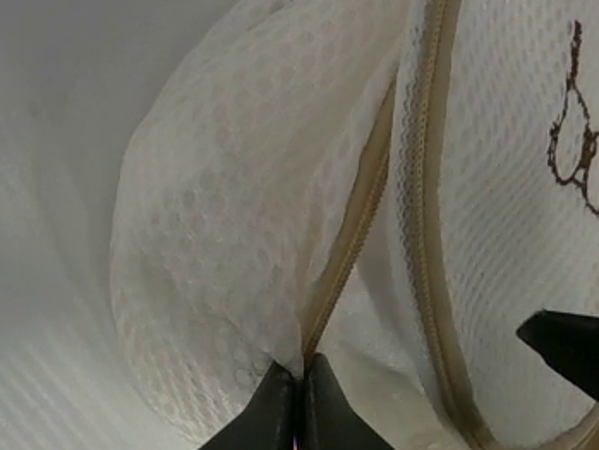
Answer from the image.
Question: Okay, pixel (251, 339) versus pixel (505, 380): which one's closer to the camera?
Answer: Looks like pixel (251, 339).

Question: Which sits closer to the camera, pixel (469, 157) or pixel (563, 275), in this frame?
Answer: Pixel (469, 157), it seems.

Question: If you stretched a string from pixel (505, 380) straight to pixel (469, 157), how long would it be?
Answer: About 5.5 centimetres.

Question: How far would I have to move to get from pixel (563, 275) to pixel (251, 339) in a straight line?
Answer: Straight line: 9.1 centimetres.

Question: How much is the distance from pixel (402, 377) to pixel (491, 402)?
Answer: The distance is about 2.2 centimetres.

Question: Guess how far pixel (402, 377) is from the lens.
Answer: Around 15.0 centimetres.

